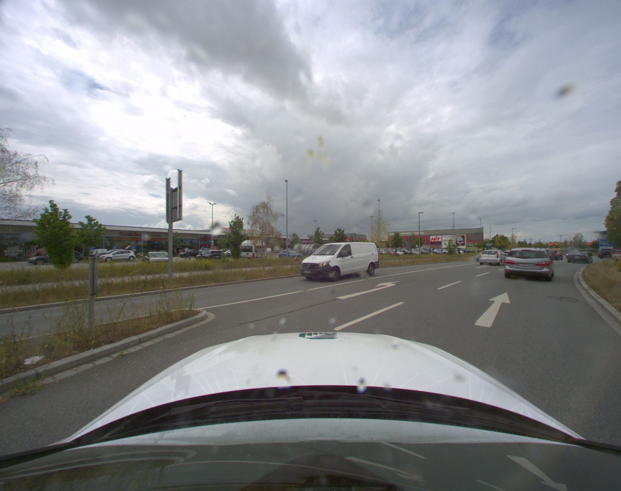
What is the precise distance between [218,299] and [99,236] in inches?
1307

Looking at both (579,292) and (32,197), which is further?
(32,197)

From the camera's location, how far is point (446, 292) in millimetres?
7878

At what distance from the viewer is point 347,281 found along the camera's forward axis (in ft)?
34.9

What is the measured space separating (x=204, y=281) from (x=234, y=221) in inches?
607

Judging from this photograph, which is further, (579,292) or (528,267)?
(528,267)

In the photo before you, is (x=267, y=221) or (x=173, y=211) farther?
(x=267, y=221)

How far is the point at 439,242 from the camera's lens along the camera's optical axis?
172 feet

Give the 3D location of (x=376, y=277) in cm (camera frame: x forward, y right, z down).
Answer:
(1212, 320, 170)

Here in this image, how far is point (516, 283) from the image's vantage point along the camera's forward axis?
9.98 metres

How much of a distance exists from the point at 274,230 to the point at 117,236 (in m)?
49.3

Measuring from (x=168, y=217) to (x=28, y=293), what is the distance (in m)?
4.68

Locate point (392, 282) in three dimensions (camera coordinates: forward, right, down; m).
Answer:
(9.89, 3.30, 1.62)

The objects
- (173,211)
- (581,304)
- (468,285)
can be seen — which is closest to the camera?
(581,304)

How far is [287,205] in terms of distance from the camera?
30.5m

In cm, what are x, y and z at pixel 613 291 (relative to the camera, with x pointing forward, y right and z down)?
(682, 875, 138)

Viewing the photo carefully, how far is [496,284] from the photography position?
958 cm

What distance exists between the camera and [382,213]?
3358 cm

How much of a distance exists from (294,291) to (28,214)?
530 inches

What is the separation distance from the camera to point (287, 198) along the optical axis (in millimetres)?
30516

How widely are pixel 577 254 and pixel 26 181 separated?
47.6 metres

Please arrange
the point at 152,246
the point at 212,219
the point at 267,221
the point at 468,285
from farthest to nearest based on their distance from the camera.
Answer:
1. the point at 152,246
2. the point at 212,219
3. the point at 267,221
4. the point at 468,285

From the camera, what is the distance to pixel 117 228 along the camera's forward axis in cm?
4679
